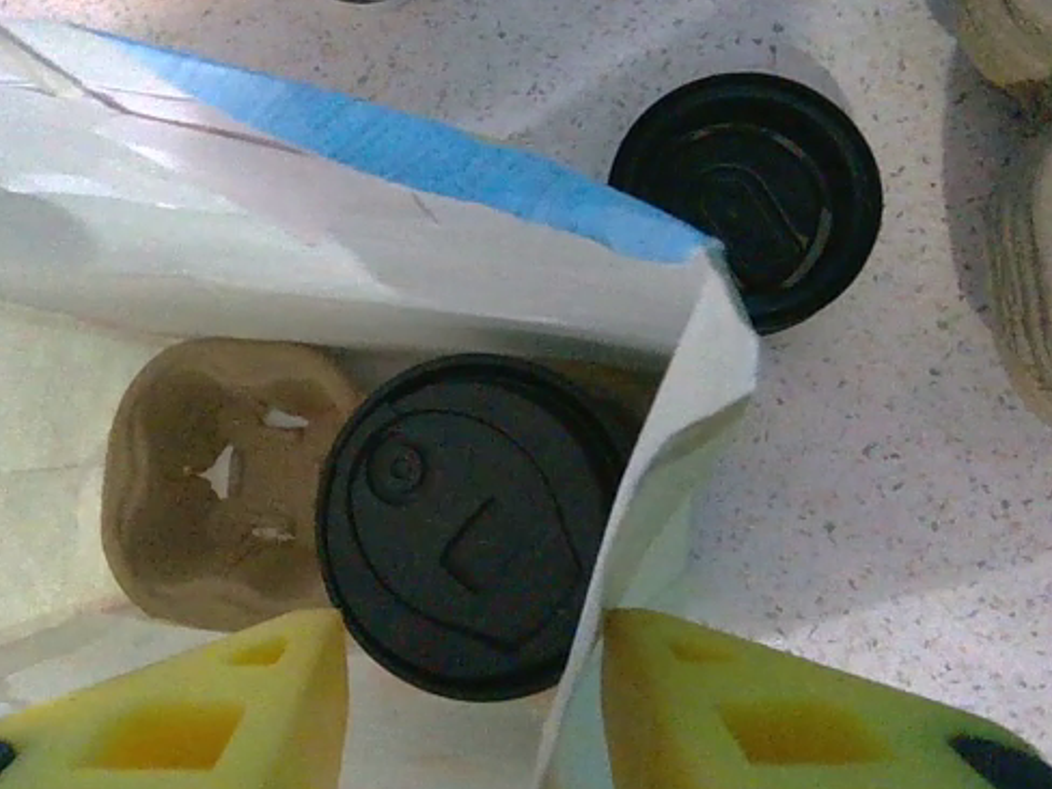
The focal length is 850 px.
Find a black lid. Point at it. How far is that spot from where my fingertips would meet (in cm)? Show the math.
Where the fingertips would meet: pixel (472, 652), depth ≈ 9.3 cm
Black lid: pixel (746, 156), depth ≈ 30.2 cm
Ahead = object depth - fingertip depth = 30.2 - 9.3 = 20.9 cm
Right of the fingertips ≈ 10.1 cm
Down from the fingertips ≈ -10.0 cm
Total distance = sqrt(ahead^2 + right^2 + down^2) = sqrt(20.9^2 + 10.1^2 + (-10.0)^2) = 25.3 cm
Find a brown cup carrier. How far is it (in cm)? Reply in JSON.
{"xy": [225, 427], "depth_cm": 33.2}
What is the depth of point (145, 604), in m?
0.301
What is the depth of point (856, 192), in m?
0.279
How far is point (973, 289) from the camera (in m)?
0.303
